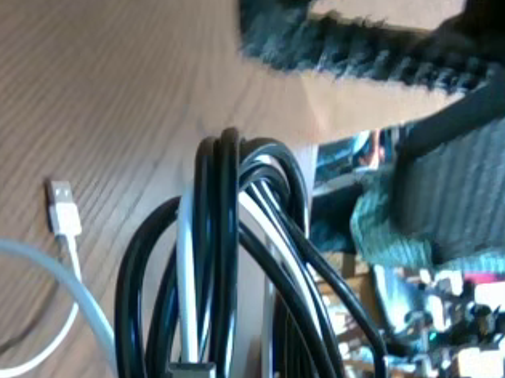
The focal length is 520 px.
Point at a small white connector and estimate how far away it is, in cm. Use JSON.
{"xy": [63, 213], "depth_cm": 25.3}
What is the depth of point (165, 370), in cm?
8.3
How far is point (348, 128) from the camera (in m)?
0.832
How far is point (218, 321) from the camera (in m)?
0.089
